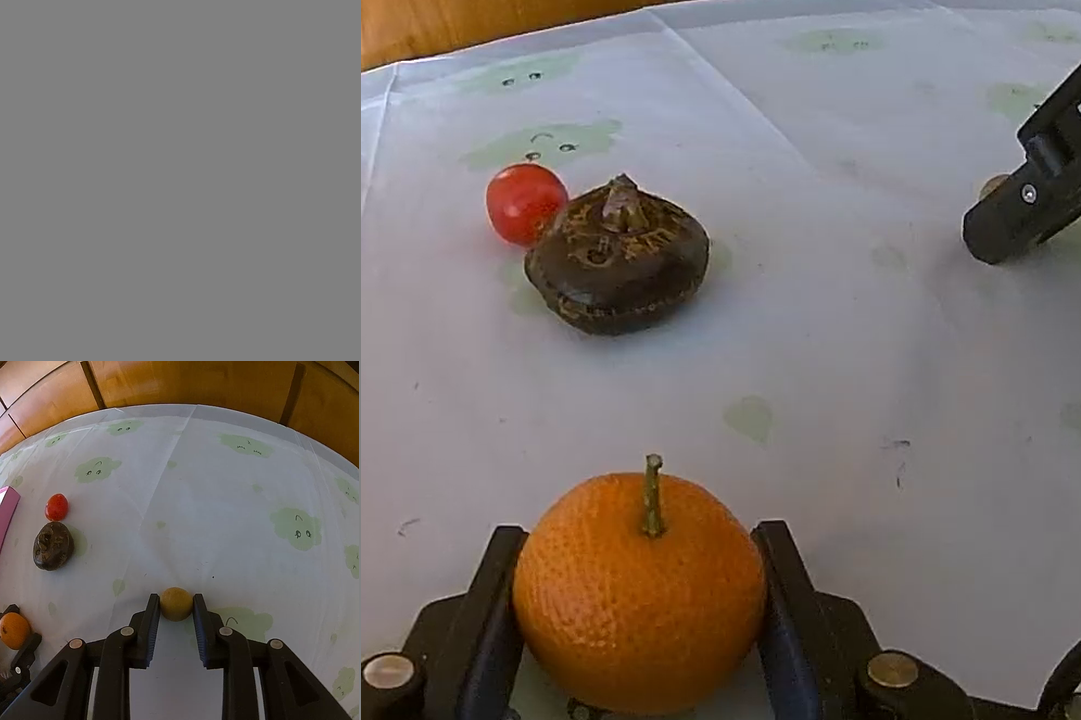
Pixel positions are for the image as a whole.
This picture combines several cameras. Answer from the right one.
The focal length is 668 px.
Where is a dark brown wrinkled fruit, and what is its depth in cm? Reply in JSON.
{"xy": [618, 269], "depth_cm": 16.4}
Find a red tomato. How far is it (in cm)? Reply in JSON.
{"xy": [526, 204], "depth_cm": 19.9}
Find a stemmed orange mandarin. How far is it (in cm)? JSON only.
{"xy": [640, 595], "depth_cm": 8.7}
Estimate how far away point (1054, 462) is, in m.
0.129
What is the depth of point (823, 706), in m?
0.069
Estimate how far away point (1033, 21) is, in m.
0.381
